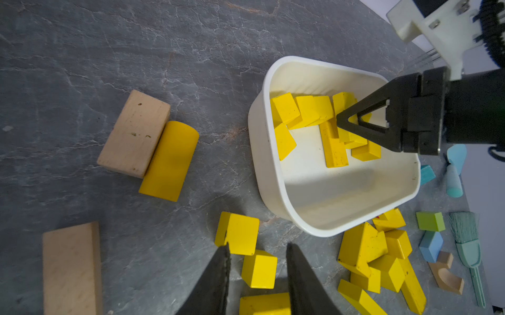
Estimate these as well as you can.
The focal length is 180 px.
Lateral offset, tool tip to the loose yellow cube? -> right 0.4cm
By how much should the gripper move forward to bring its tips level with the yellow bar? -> about 2.4cm
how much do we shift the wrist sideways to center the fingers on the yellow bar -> right 0.9cm
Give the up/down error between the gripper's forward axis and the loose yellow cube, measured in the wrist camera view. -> down 7.1cm
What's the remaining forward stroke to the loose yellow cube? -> about 3.8cm
